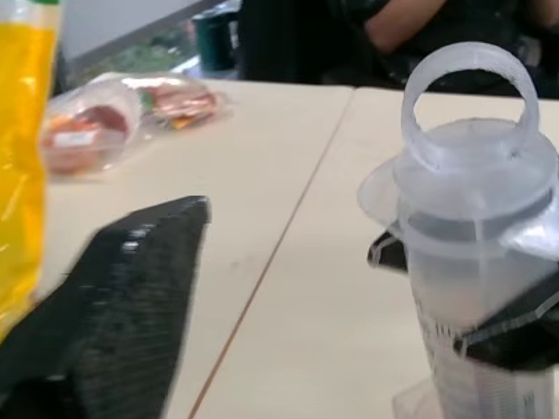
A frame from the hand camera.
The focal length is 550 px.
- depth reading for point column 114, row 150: 58.1 centimetres
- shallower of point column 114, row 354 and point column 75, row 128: Point column 114, row 354
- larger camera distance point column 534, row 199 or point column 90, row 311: Point column 534, row 199
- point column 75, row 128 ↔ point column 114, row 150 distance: 4.4 centimetres
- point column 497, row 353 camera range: 11.9 centimetres
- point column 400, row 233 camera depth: 13.6 centimetres
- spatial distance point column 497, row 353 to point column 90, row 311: 8.9 centimetres
